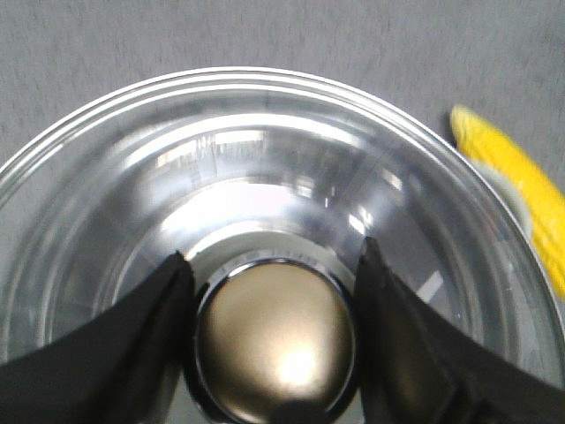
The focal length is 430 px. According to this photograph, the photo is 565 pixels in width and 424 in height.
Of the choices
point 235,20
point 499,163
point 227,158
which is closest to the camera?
point 227,158

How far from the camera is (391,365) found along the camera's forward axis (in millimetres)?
93

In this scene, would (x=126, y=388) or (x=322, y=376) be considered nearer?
(x=126, y=388)

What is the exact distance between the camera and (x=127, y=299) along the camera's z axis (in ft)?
0.295

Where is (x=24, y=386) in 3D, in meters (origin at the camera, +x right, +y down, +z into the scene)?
(-0.036, 0.027, 0.061)

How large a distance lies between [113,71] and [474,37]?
1.162 ft

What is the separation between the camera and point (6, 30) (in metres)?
0.400

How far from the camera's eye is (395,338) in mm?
92

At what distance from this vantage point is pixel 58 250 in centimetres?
17.2

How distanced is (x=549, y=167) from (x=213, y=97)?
1.139ft

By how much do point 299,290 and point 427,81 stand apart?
0.364 metres

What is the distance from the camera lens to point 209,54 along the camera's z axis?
16.05 inches

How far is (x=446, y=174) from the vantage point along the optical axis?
0.179 meters

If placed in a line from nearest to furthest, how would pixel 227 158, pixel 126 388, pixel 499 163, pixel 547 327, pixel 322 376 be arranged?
pixel 126 388
pixel 322 376
pixel 547 327
pixel 227 158
pixel 499 163

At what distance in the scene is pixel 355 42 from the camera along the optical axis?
0.428 metres

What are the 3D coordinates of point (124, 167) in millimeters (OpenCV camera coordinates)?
(-65, -10, 177)

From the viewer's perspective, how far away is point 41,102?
376mm

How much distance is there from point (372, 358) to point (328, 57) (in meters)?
0.358

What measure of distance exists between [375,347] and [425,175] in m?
0.100

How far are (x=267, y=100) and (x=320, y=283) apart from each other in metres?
0.098

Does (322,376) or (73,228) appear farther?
(73,228)

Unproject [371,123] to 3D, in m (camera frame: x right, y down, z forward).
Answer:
(0.037, -0.029, 0.183)

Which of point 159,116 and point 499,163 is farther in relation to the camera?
point 499,163
